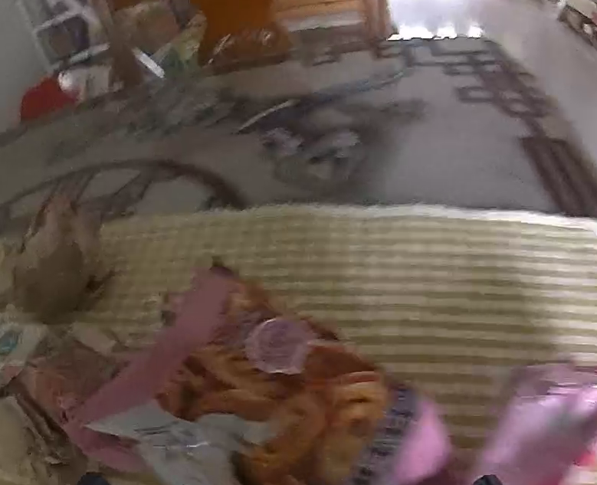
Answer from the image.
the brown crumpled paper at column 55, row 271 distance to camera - 24cm
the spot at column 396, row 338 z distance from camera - 22cm
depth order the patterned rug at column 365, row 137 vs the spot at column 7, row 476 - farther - the patterned rug at column 365, row 137
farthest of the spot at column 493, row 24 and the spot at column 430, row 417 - the spot at column 493, row 24
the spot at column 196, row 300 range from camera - 17cm
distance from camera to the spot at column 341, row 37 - 60cm
